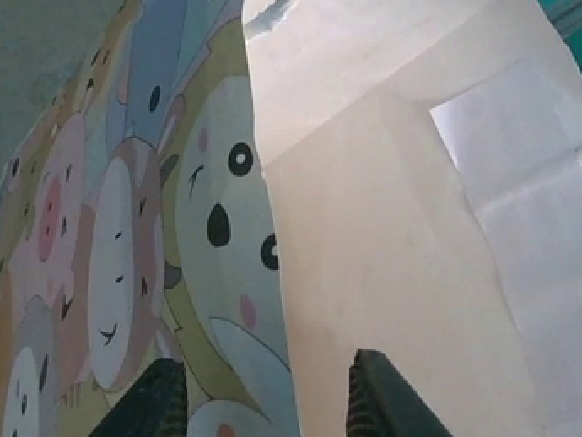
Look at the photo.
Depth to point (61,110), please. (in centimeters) Around 21.5 cm.
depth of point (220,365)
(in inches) Maybe 4.0 in.
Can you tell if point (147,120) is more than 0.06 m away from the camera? yes
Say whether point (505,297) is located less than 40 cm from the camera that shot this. yes
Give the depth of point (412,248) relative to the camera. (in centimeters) That's 25.0 cm.
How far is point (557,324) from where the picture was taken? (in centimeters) It's about 20.8 cm away.
